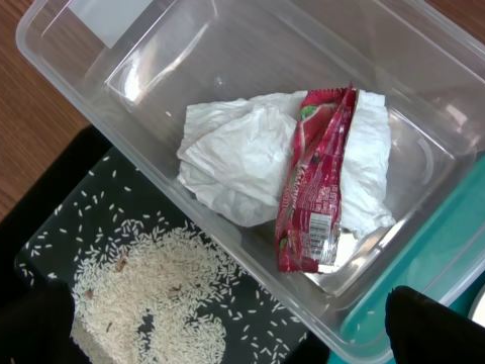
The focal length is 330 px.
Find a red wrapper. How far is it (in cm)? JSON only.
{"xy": [307, 226], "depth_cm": 23.9}
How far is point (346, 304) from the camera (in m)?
0.27
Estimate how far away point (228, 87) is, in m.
0.30
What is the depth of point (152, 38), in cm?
31.4
